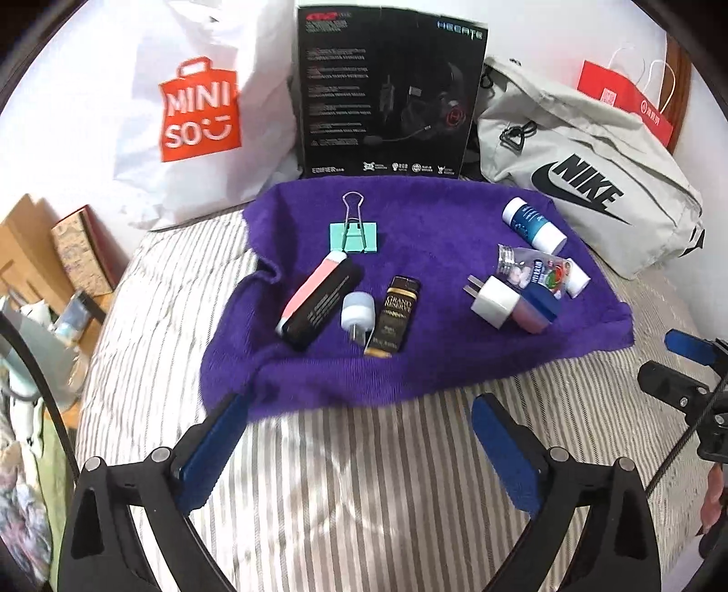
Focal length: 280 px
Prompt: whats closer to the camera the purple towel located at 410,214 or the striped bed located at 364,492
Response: The striped bed.

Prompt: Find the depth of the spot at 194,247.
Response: 262 millimetres.

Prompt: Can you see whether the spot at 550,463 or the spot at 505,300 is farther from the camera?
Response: The spot at 505,300.

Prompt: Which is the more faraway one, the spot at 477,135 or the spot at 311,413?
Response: The spot at 477,135.

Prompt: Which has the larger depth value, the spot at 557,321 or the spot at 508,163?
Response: The spot at 508,163.

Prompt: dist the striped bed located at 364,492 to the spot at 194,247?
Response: 284 millimetres.

